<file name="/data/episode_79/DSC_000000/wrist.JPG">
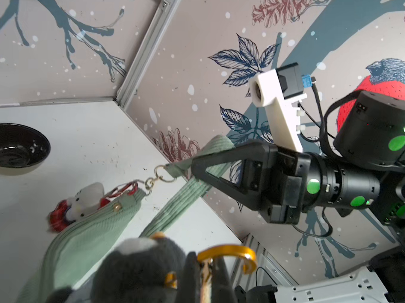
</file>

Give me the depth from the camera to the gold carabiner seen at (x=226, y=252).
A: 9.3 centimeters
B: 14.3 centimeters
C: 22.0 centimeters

A

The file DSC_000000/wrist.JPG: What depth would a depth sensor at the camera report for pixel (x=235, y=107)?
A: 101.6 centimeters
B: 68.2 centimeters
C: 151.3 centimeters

B

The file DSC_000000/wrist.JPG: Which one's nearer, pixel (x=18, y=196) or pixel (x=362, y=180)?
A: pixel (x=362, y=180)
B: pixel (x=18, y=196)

A

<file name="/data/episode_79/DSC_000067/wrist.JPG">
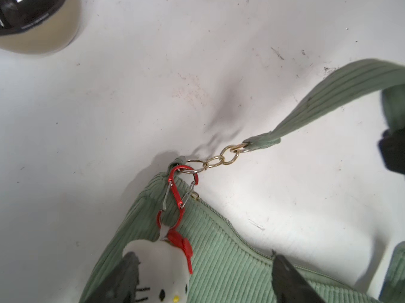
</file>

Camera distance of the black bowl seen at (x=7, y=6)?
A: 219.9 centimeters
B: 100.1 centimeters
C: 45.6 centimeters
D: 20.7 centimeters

D

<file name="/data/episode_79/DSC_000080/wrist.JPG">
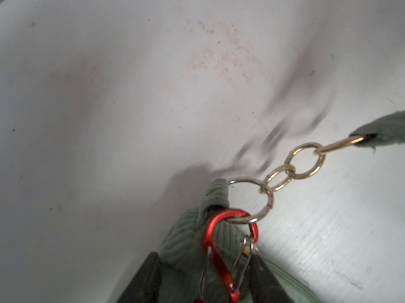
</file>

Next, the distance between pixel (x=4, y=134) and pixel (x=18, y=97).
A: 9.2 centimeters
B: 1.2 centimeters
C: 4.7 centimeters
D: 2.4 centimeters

D

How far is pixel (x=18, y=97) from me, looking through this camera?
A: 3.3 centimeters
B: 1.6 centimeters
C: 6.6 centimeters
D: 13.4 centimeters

D

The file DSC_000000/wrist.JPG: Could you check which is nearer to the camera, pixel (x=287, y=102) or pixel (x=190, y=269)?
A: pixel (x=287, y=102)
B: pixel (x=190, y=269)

B

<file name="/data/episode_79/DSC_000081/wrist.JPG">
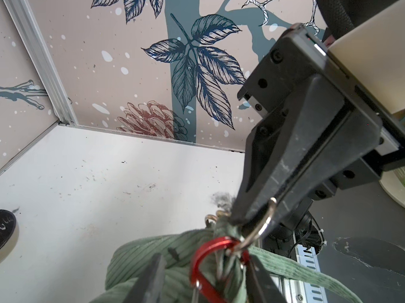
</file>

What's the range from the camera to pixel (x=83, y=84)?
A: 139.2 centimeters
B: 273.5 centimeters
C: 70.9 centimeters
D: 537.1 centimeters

C

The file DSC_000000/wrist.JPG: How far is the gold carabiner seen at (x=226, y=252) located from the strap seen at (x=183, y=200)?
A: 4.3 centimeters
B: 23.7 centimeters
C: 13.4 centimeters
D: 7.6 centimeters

C

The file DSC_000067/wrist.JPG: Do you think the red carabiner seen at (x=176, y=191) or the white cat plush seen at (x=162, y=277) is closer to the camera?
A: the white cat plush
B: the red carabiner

A

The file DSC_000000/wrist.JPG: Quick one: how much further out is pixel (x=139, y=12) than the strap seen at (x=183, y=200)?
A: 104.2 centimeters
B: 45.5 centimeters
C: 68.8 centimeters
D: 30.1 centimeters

B

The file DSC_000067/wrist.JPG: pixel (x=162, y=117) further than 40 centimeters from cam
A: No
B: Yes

A

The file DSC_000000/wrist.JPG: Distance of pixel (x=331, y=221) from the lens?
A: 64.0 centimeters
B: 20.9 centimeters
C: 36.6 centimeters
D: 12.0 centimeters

A

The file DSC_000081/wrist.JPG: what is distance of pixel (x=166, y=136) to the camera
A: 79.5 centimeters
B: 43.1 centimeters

A

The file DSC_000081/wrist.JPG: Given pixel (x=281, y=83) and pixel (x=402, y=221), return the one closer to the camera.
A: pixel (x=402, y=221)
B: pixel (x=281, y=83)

B

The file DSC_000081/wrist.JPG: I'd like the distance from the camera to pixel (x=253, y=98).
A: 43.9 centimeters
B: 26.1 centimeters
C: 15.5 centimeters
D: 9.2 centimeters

C

